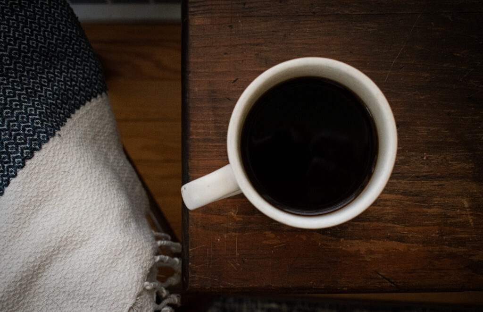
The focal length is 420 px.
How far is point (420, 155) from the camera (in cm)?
26.6
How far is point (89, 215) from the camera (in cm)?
27.7
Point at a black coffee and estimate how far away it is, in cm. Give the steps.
Pixel: (309, 145)
Edge pixels: (300, 78), (317, 214)
Span in pixels = sqrt((317 - 300)^2 + (214 - 78)^2) = 137 px
Actual span: about 8.2 cm
Depth = focal length * actual span / span in pixels = 420 * 8.2 / 137 = 25.1 cm
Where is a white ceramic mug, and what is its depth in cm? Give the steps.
Pixel: (236, 170)
Edge pixels: (184, 201), (387, 102)
Span in pixels = sqrt((387 - 184)^2 + (201 - 102)^2) = 226 px
Actual span: about 11.5 cm
Depth = focal length * actual span / span in pixels = 420 * 11.5 / 226 = 21.4 cm
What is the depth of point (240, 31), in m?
0.27
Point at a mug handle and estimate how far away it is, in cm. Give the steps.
Pixel: (210, 188)
Edge pixels: (182, 199), (235, 178)
Span in pixels = sqrt((235 - 182)^2 + (199 - 178)^2) = 57 px
Actual span: about 2.8 cm
Depth = focal length * actual span / span in pixels = 420 * 2.8 / 57 = 20.6 cm
